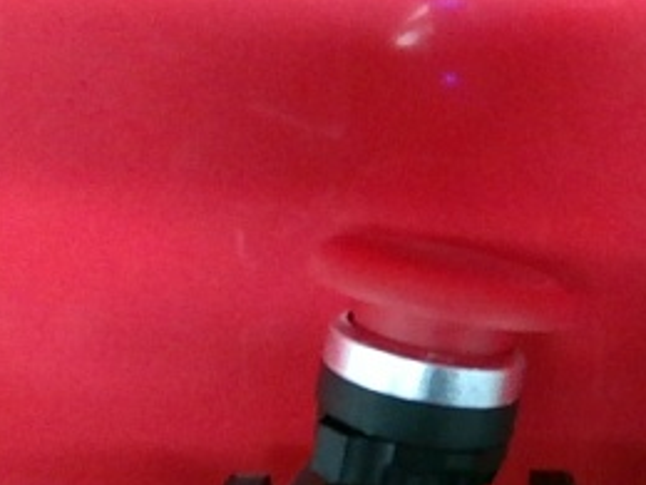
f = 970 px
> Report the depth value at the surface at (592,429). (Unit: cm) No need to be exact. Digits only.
16
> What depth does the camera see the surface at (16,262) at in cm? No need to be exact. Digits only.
17
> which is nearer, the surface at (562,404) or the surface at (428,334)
surface at (428,334)
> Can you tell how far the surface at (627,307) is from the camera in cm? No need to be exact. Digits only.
16
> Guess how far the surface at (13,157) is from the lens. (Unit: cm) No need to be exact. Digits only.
16
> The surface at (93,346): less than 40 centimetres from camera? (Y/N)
Y
